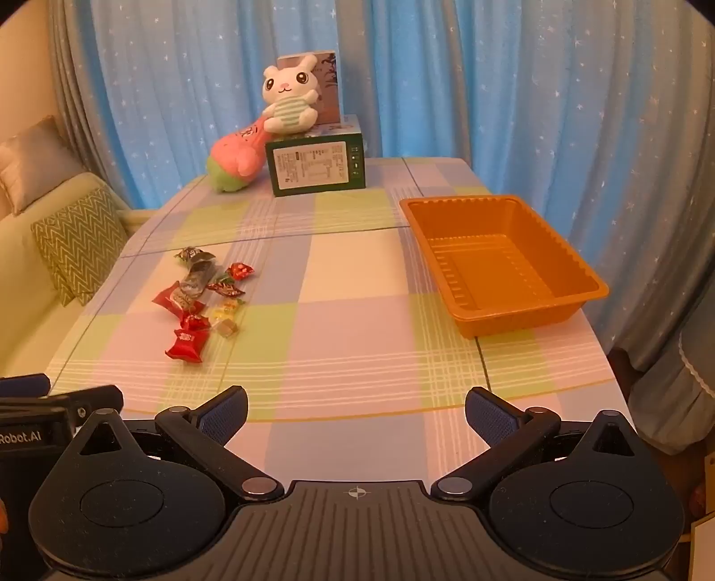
Range to the ribbed orange plastic tray located at (501, 264)?
[A] 5.1 inches
[B] 18.6 inches
[C] 12.1 inches
[D] 7.8 inches
Answer: [B] 18.6 inches
How far is the ribbed orange plastic tray located at (501, 264) away from the point at (460, 65)?
[A] 11.8 inches
[B] 6.1 inches
[C] 22.7 inches
Answer: [C] 22.7 inches
Less than 0.7 inches between the lens and the point at (429, 570)?
[A] No
[B] Yes
Answer: [A] No
Please identify which of the point at (467, 145) and the point at (460, 65) is nearest the camera.
[A] the point at (460, 65)
[B] the point at (467, 145)
Answer: [A] the point at (460, 65)
Depth ordering question: the point at (390, 160) in front of the point at (523, 265) relative to the camera?
[A] No
[B] Yes
Answer: [A] No
